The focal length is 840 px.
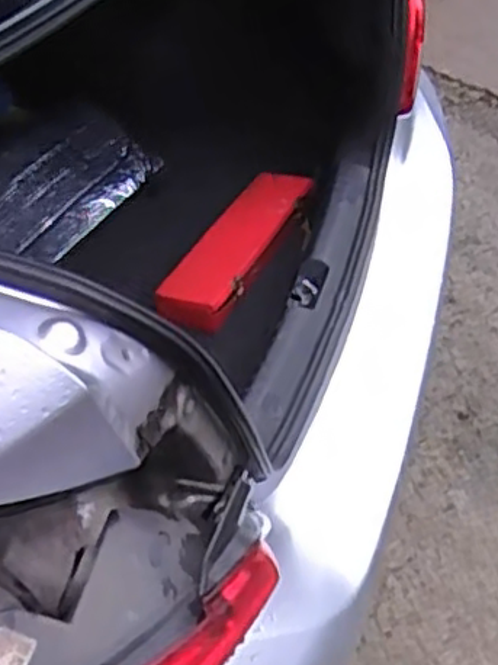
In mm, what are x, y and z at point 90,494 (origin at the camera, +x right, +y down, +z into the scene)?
(-146, 148, 794)

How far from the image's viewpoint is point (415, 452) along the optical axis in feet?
6.354

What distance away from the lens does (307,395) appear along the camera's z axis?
1103 millimetres

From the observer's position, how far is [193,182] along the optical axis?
1.783 m

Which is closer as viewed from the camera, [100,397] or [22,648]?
[22,648]

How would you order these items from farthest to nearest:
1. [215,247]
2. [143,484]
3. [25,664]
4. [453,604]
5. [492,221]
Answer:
[492,221] → [453,604] → [215,247] → [143,484] → [25,664]

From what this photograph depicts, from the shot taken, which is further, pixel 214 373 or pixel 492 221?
pixel 492 221

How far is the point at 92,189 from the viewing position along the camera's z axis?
61.82 inches

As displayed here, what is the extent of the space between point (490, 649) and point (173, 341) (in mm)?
1274

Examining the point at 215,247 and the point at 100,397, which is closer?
the point at 100,397

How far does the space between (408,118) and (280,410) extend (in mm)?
728

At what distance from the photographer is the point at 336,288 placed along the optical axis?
4.052 feet

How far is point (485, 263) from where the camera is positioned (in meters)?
2.532

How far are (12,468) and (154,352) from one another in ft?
0.511

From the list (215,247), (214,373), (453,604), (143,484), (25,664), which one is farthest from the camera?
(453,604)

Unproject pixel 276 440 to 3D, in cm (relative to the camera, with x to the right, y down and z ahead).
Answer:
(3.3, 12.7, 102.5)

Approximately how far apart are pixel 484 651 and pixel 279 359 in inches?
34.77

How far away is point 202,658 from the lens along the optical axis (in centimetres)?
55.2

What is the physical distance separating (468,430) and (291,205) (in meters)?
0.793

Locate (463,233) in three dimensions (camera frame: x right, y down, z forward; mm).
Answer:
(667, -310, 2614)

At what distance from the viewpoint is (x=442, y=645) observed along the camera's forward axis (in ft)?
5.467

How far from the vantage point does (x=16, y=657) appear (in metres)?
0.516

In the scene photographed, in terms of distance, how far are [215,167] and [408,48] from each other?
0.500 meters
